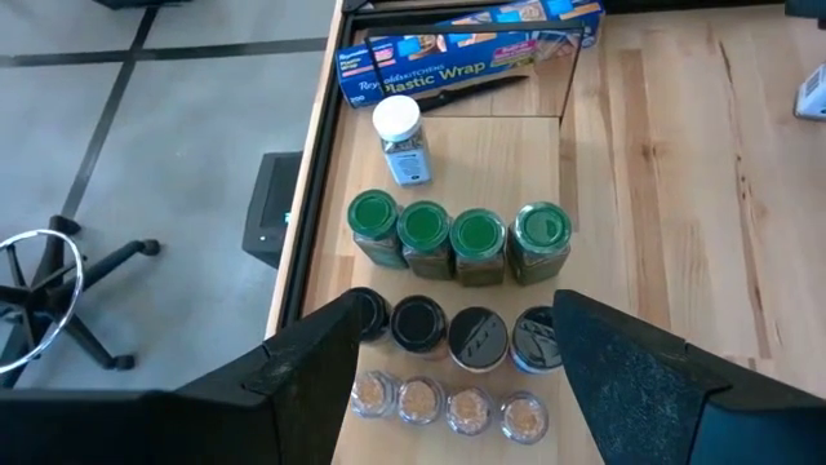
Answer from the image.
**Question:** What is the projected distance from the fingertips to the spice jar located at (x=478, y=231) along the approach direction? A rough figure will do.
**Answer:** 22 cm from the fingertips.

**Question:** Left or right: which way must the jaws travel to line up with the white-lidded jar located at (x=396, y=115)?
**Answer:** Hmm, left.

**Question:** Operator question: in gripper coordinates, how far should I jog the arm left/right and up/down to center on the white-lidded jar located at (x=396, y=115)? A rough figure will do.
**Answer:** Move 3 cm left and 3 cm up.

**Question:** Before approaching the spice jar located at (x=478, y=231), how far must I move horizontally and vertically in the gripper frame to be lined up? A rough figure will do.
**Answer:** The gripper should go 4 cm right and 6 cm down.

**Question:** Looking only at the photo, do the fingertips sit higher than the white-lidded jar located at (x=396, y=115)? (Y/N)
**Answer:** N.

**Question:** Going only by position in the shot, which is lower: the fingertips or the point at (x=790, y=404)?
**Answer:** The point at (x=790, y=404) is lower in the shot.

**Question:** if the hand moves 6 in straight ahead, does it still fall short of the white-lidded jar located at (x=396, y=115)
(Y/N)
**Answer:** Y

